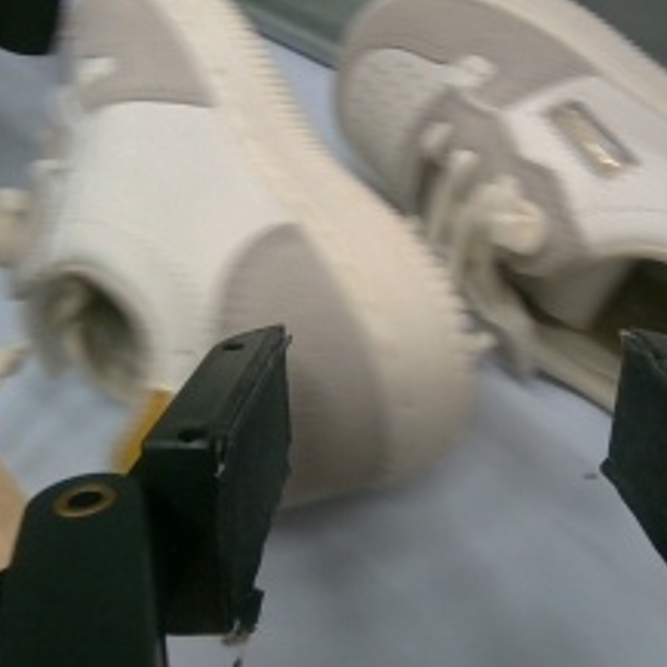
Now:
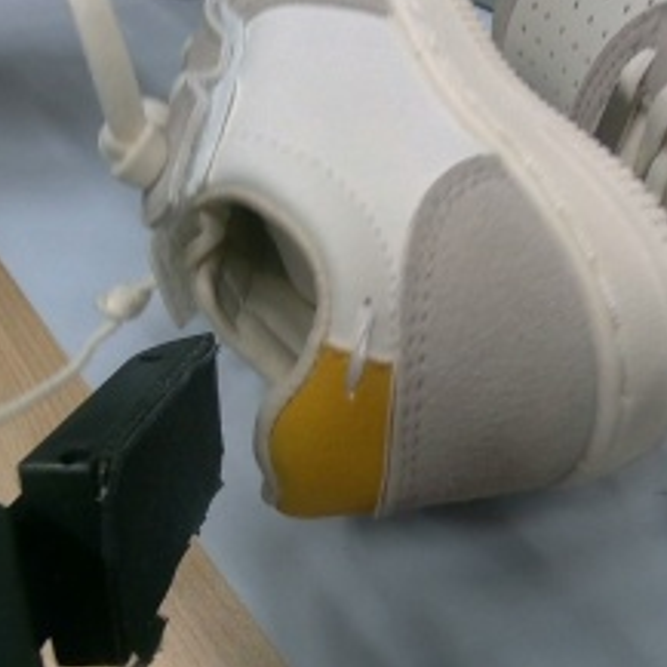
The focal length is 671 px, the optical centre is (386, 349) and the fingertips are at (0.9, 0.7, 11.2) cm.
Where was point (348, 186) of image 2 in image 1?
[171, 256]
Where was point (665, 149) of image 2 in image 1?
[460, 202]
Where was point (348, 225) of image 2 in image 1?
[170, 290]
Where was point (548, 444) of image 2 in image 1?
[349, 451]
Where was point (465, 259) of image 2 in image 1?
[267, 311]
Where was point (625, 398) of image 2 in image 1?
[406, 408]
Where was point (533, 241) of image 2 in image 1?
[323, 291]
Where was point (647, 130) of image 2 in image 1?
[447, 188]
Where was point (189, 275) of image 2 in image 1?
[57, 334]
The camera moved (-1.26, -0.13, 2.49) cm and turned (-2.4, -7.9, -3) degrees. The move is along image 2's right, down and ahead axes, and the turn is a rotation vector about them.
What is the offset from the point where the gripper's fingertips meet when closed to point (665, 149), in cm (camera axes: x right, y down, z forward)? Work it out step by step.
Same point in image 1: (460, 202)
Lens distortion: small
With the camera's turn undone = (460, 202) rotated by (2.4, 7.9, 3) degrees = (566, 175)
Shift in x = 566 - 665 = -99 px
Pixels from centre = 566 - 386 = 180 px
Depth = (focal length × move right - pixels from centre × move ahead) / shift = (671 × (-1.26) - 180 × 2.49) / (-99) = (-845.46 - 448.2) / (-99) = -1293.66 / (-99) = 13.1 cm
Right of the camera = (x - centre x) × depth / focal length = (665 - 386) × 13.1 / 671 = 5.4 cm
Down from the camera = (y - centre y) × depth / focal length = (149 - 349) × 13.1 / 671 = -3.9 cm
From the fingertips = (right, down, depth) - fingertips = (5.4, -3.9, 13.1) - (0.9, 0.7, 11.2) = (4.5, -4.6, 1.9) cm
Between the fingers? no
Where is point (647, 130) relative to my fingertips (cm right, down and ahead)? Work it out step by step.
Same point in image 1: (447, 188)
Lens distortion: small
With the camera's turn undone = (447, 188) rotated by (2.4, 7.9, 3) degrees = (553, 160)
Shift in x = 553 - 647 = -94 px
Pixels from centre = 553 - 386 = 167 px
Depth = (focal length × move right - pixels from centre × move ahead) / shift = (671 × (-1.26) - 167 × 2.49) / (-94) = (-845.46 - 415.83) / (-94) = -1261.29 / (-94) = 13.4 cm
Right of the camera = (x - centre x) × depth / focal length = (647 - 386) × 13.4 / 671 = 5.2 cm
Down from the camera = (y - centre y) × depth / focal length = (130 - 349) × 13.4 / 671 = -4.4 cm
From the fingertips = (right, down, depth) - fingertips = (5.2, -4.4, 13.4) - (0.9, 0.7, 11.2) = (4.3, -5.1, 2.2) cm
Between the fingers? no
